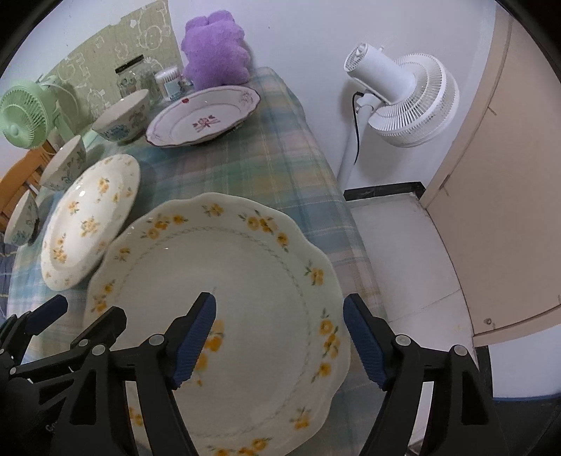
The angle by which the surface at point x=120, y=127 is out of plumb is 17 degrees.
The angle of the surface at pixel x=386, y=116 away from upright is 28 degrees.
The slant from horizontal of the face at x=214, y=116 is 3 degrees.
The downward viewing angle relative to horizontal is 59 degrees.
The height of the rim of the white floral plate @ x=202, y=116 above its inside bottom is 0.027 metres.
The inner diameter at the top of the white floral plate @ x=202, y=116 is 0.163 metres.
